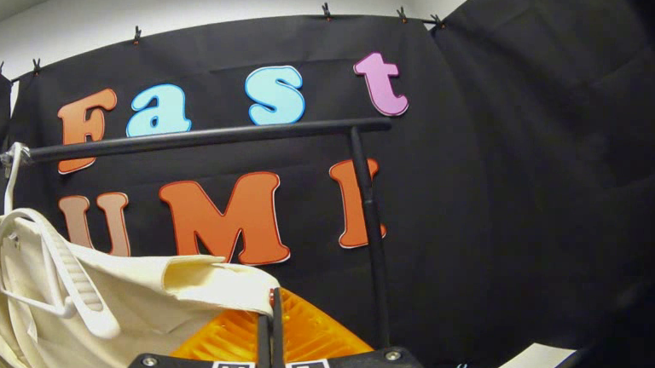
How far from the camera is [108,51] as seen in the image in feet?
2.612

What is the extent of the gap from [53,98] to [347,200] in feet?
4.385

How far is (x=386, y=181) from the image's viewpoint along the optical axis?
3.057 feet

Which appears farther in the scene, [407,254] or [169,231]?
[407,254]

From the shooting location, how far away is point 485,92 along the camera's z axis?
1.015 meters

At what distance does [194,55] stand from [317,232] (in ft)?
2.963

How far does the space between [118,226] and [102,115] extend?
494 millimetres

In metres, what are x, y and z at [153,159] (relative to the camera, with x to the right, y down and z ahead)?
(-0.549, -0.080, 0.734)

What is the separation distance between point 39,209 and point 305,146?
107.7 centimetres

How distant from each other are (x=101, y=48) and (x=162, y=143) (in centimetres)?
121.4

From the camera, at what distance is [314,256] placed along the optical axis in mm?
807

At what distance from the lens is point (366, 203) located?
340 millimetres

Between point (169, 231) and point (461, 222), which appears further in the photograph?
point (461, 222)

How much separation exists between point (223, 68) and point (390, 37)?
82.9cm

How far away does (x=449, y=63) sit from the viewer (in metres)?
1.188

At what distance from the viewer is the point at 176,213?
72.7 cm

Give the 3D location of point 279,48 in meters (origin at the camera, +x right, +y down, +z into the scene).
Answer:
(-0.174, -0.630, 0.985)

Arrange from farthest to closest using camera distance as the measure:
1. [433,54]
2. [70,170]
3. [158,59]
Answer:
[433,54]
[158,59]
[70,170]

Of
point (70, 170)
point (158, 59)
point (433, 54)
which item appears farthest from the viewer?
point (433, 54)

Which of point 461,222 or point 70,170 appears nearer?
point 70,170

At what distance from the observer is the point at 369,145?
948mm

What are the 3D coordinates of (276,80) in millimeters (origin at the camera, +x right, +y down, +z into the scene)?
(-175, -435, 930)

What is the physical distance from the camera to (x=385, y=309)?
32.5cm
